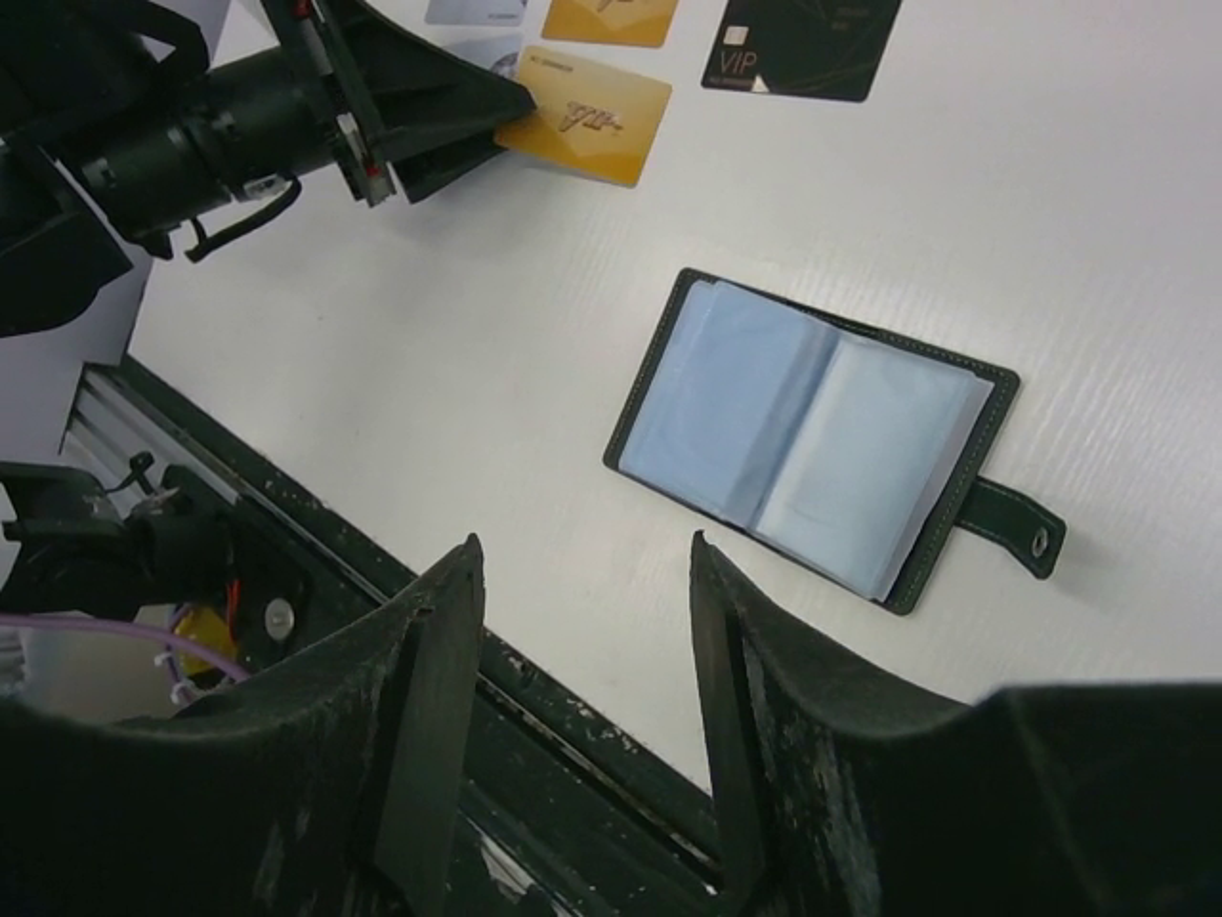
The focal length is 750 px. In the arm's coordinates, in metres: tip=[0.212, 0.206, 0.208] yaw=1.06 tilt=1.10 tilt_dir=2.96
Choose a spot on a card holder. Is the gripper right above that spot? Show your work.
Card holder: pixel (732, 478)
Going straight down, the gripper lands at: (845, 559)
Offset right in the image ≈ -0.048 m
Offset up in the image ≈ 0.036 m
Image right, in the arm's axes = (cos(yaw), sin(yaw)) = (cos(1.06), sin(1.06)) = (0.489, 0.872)
Image up, in the arm's axes = (-sin(yaw), cos(yaw)) = (-0.872, 0.489)
Move = offset right * image right + offset up * image up = -0.048 * (0.489, 0.872) + 0.036 * (-0.872, 0.489) = (-0.055, -0.024) m
New position = tip + move = (0.212, 0.206) + (-0.055, -0.024) = (0.157, 0.182) m
Distance to move = sqrt((-0.055)^2 + (-0.024)^2) = 0.060 m
Lined up (within 0.02 m)? 0.060 >= 0.02, so no
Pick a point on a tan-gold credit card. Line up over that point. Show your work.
Tan-gold credit card: pixel (596, 119)
Going straight down, the gripper lands at: (845, 559)
Offset right in the image ≈ -0.116 m
Offset up in the image ≈ 0.232 m
Image right, in the arm's axes = (cos(yaw), sin(yaw)) = (cos(1.06), sin(1.06)) = (0.489, 0.872)
Image up, in the arm's axes = (-sin(yaw), cos(yaw)) = (-0.872, 0.489)
Move = offset right * image right + offset up * image up = -0.116 * (0.489, 0.872) + 0.232 * (-0.872, 0.489) = (-0.259, 0.012) m
New position = tip + move = (0.212, 0.206) + (-0.259, 0.012) = (-0.047, 0.218) m
Distance to move = sqrt((-0.259)^2 + 0.012^2) = 0.259 m
Lined up already (within 0.02 m)? 0.259 >= 0.02, so no
